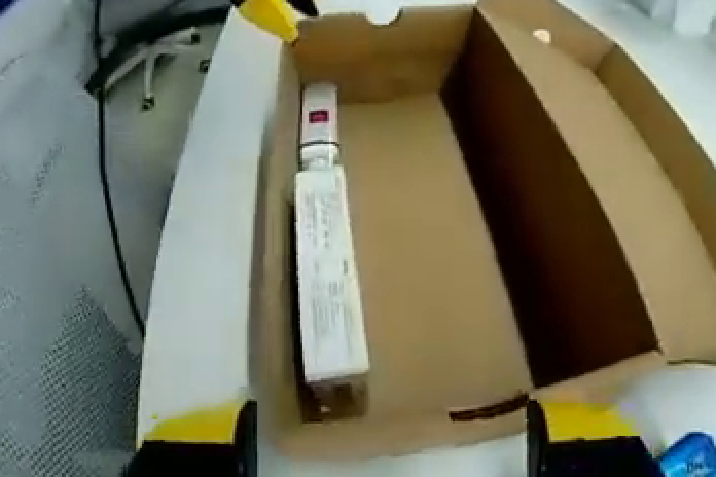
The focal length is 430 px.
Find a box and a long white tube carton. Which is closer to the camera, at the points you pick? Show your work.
Box: pixel (556, 243), depth ~ 22.4 cm
Long white tube carton: pixel (332, 325), depth ~ 18.2 cm
Comparison: 18.2 < 22.4
Closer: long white tube carton
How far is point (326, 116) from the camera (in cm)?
31.8
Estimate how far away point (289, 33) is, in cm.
28.1
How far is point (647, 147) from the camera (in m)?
0.313
